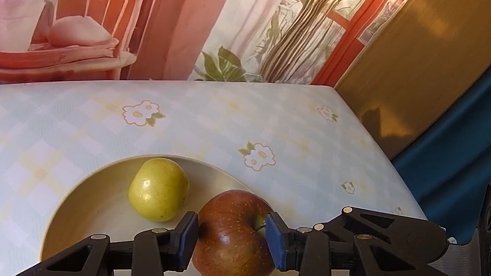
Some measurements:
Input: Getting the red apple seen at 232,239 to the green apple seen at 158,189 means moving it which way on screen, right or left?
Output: left
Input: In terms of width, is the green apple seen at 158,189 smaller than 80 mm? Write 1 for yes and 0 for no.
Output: 1
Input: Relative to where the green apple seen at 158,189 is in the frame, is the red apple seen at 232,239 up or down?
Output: down
